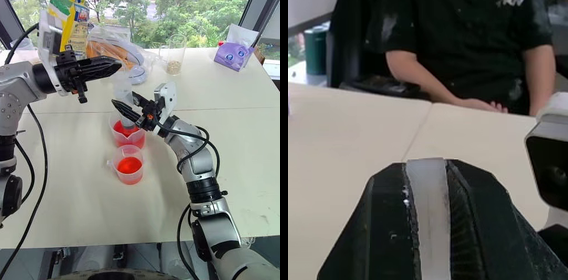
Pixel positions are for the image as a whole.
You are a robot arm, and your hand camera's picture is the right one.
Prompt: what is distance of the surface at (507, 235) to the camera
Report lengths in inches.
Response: 2.8 in

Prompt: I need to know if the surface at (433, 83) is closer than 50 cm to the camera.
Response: no

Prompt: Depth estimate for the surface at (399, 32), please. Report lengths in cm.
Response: 113.0 cm

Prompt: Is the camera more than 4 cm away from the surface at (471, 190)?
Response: yes

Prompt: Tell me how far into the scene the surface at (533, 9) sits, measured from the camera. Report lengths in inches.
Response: 44.9 in

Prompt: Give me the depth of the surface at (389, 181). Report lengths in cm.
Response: 8.7 cm

